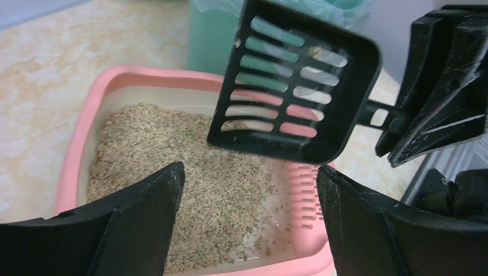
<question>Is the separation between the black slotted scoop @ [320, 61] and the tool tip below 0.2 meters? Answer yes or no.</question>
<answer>yes</answer>
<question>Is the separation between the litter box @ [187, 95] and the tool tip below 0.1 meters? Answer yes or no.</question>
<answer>no</answer>
